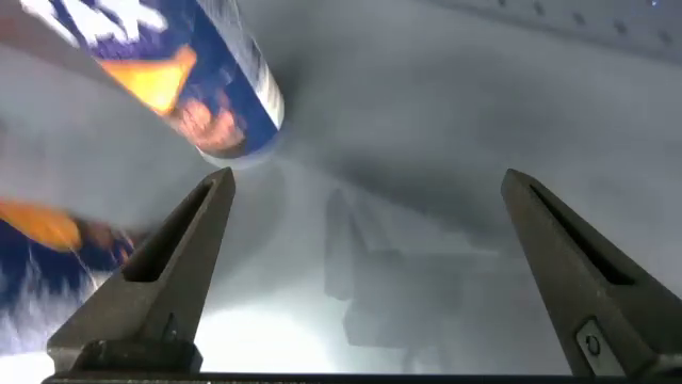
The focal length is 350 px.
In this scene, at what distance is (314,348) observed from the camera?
0.608 feet

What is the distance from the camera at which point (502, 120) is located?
0.22 metres

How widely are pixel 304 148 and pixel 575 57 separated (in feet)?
0.62

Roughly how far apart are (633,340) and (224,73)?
0.555 ft

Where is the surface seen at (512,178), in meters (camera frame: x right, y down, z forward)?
(0.058, -0.005, 0.116)

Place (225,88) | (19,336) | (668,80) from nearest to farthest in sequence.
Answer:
(19,336)
(225,88)
(668,80)

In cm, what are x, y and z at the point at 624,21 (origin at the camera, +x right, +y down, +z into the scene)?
(18.2, -10.9, 22.1)

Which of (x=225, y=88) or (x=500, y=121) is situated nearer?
(x=225, y=88)

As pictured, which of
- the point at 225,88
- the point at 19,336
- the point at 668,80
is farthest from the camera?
the point at 668,80

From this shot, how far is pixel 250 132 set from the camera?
20.2 centimetres

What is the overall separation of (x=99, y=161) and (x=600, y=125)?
1.071 ft

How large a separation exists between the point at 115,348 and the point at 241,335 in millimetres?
142

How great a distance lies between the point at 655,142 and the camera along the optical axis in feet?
0.68

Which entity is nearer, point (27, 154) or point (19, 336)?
point (19, 336)

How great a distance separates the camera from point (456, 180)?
0.20m

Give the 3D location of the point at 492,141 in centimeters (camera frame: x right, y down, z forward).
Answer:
(9.3, -3.1, 21.2)

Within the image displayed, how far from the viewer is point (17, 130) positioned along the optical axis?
252 millimetres

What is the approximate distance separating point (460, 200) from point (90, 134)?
253 millimetres

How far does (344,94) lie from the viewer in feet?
0.76

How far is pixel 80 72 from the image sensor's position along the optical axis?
0.26 m

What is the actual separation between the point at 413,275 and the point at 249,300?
0.303 feet

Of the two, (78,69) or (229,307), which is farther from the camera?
(78,69)

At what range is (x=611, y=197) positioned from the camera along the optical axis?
0.19 meters
